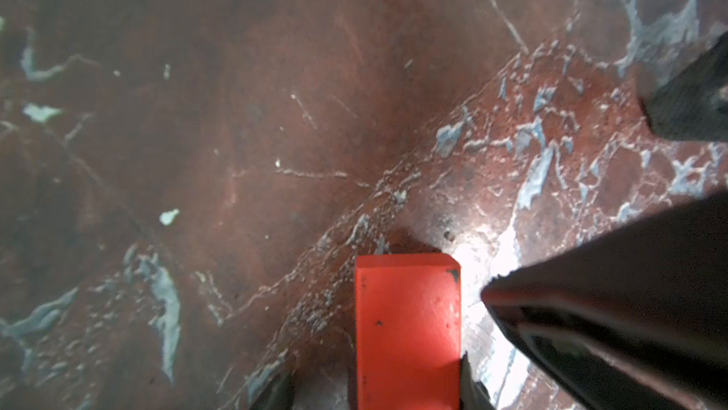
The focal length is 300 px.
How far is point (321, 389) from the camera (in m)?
0.100
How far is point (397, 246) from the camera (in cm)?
9.7
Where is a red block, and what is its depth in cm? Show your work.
Location: (408, 287)
Edge pixels: (357, 370), (459, 368)
Size in the image = sqrt((459 - 357)^2 + (370 - 368)^2) = 102 px
Actual size: about 2.8 cm
Depth = focal length * actual size / size in the image = 300 * 2.8 / 102 = 8.2 cm
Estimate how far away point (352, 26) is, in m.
0.088
